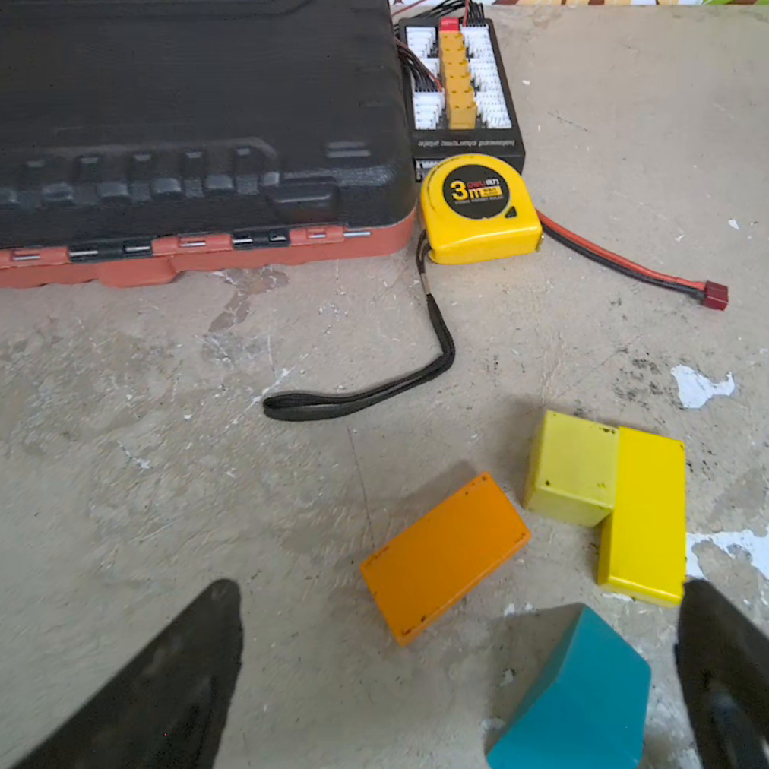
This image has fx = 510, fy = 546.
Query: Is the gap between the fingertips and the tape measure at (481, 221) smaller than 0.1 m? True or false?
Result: false
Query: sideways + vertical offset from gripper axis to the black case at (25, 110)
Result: left: 0.190 m, then up: 0.064 m
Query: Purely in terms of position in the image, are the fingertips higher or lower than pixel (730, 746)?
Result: higher
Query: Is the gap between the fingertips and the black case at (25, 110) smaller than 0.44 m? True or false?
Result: true
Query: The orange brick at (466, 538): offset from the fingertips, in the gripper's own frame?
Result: right: 0.004 m, then down: 0.063 m, then forward: 0.073 m
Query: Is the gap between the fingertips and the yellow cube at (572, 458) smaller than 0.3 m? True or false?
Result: true
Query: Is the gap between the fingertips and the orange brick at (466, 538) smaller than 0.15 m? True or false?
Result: true
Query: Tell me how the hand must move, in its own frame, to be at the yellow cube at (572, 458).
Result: right: 0.044 m, then down: 0.040 m, then forward: 0.087 m
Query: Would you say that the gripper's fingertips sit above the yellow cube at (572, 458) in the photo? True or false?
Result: false
